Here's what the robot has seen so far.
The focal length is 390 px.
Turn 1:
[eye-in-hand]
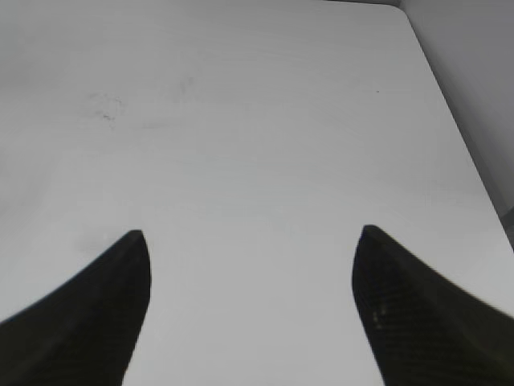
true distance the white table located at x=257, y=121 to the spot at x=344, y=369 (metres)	0.262
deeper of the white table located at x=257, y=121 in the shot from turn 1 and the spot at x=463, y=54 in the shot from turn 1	spot at x=463, y=54 in the shot from turn 1
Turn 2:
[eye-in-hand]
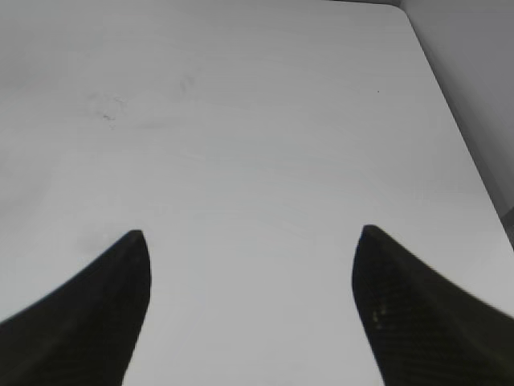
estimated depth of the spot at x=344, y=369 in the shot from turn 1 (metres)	0.296
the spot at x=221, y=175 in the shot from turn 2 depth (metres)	0.394
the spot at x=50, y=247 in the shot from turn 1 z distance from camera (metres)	0.334
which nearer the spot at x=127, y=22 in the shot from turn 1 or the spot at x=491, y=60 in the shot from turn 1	spot at x=491, y=60 in the shot from turn 1
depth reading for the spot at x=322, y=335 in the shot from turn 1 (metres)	0.310
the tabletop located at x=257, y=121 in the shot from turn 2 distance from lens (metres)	0.444
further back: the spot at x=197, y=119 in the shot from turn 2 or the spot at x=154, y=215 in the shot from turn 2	spot at x=197, y=119 in the shot from turn 2
